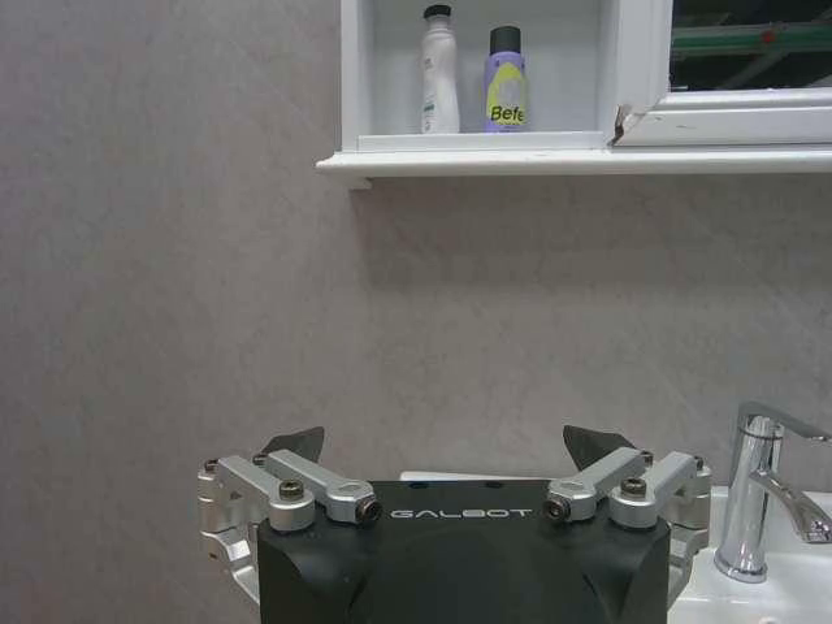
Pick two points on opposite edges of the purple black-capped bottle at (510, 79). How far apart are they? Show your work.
Actual size ≈ 4.4 cm
Edges: (485, 79), (525, 79)
Size in pixels = 525 - 485 = 40 px
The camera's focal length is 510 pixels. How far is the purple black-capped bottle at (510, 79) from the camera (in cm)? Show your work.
Distance from the camera = focal length · actual size / size in pixels = 510 · 4.4 / 40 = 56.1 cm
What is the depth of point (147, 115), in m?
0.67
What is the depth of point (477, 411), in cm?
66.0
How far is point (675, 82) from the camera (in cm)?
52.5
